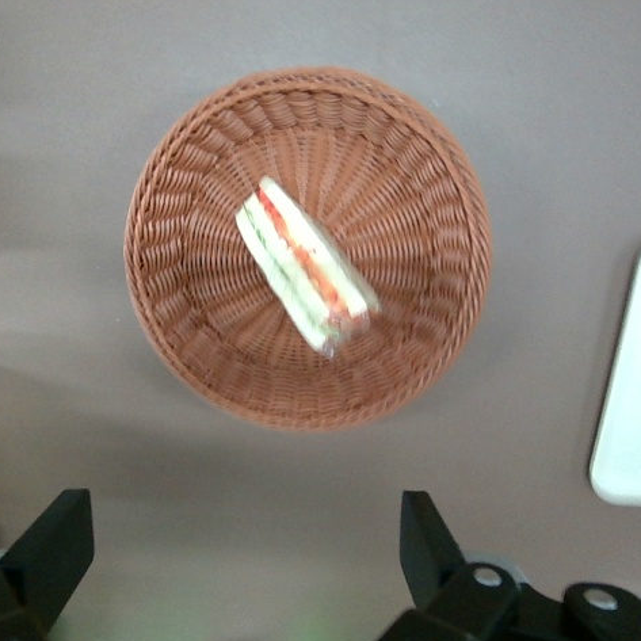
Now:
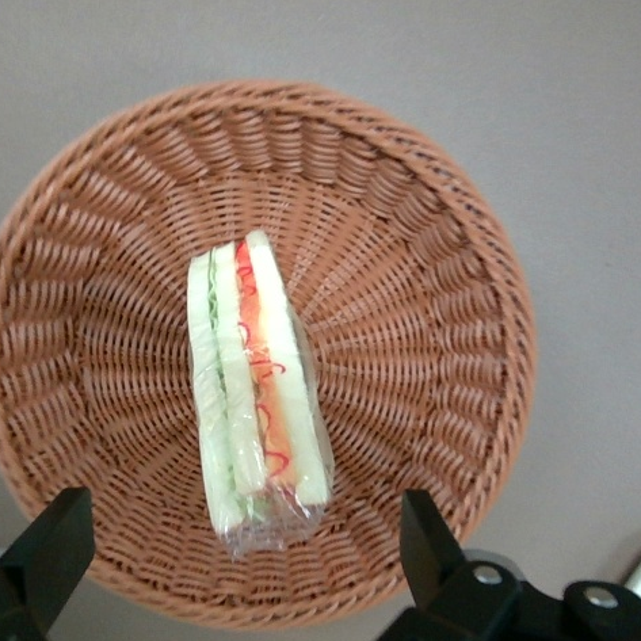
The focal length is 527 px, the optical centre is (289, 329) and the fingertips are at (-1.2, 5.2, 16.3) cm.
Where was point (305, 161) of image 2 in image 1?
[272, 120]
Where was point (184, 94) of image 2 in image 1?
[182, 121]
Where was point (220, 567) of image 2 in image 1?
[344, 393]
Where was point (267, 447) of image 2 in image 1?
[323, 295]
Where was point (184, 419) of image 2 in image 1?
[279, 316]
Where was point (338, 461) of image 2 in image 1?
[386, 296]
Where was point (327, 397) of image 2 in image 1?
[359, 259]
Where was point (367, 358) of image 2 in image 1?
[372, 221]
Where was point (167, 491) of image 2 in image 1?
[291, 365]
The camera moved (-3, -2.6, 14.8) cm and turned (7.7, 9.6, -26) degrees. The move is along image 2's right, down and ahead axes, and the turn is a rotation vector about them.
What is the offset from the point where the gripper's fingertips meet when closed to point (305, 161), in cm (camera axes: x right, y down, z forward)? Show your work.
In image 1: (272, 120)
Lens distortion: small
Without the rotation = (272, 120) rotated by (-7.7, -9.6, 26) degrees = (263, 189)
Parallax in x = 263 - 305 = -42 px
Pixels from centre = 263 - 289 = -26 px
Depth = (focal length * move right - pixels from centre * move ahead) / parallax = (527 * (-3) - (-26) * 14.8) / (-42) = (-1581 - (-384.8)) / (-42) = -1196.2 / (-42) = 28.5 cm
Right of the camera = (x - centre x) * depth / focal length = (305 - 289) * 28.5 / 527 = 0.9 cm
Down from the camera = (y - centre y) * depth / focal length = (161 - 329) * 28.5 / 527 = -9.1 cm
Offset = (right, down, depth) - fingertips = (0.9, -9.1, 28.5) - (-1.2, 5.2, 16.3) = (2.1, -14.3, 12.2) cm
Is that point where the fingertips would close? no
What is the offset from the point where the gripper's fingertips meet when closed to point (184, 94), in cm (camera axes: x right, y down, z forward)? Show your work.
In image 1: (182, 121)
Lens distortion: small
Without the rotation = (182, 121) rotated by (-7.7, -9.6, 26) degrees = (184, 147)
Parallax in y = 147 - 94 = 53 px
Pixels from centre = 147 - 329 = -182 px
Depth = (focal length * move down - pixels from centre * move ahead) / parallax = (527 * (-2.6) - (-182) * 14.8) / 53 = (-1370.2 - (-2693.6)) / 53 = 1323.4 / 53 = 25.0 cm
Right of the camera = (x - centre x) * depth / focal length = (184 - 289) * 25.0 / 527 = -5.0 cm
Down from the camera = (y - centre y) * depth / focal length = (94 - 329) * 25.0 / 527 = -11.1 cm
Offset = (right, down, depth) - fingertips = (-5.0, -11.1, 25.0) - (-1.2, 5.2, 16.3) = (-3.8, -16.3, 8.7) cm
Is that point where the fingertips would close? no
